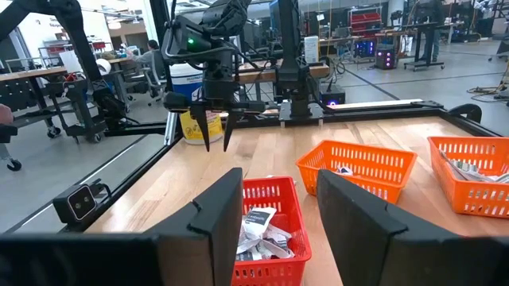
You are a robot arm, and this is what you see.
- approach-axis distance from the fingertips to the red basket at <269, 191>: 23.2 centimeters
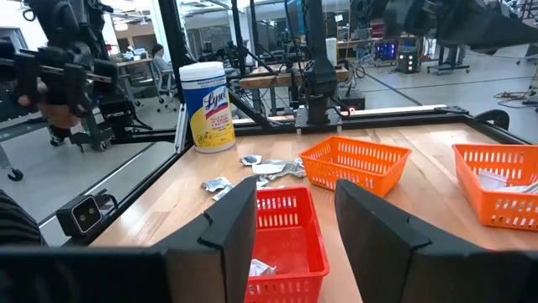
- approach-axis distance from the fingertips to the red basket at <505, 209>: 20.1 centimeters
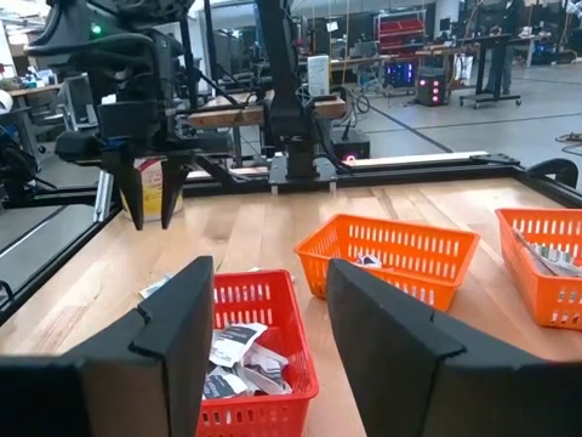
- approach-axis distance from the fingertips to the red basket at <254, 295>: 23.1 centimeters
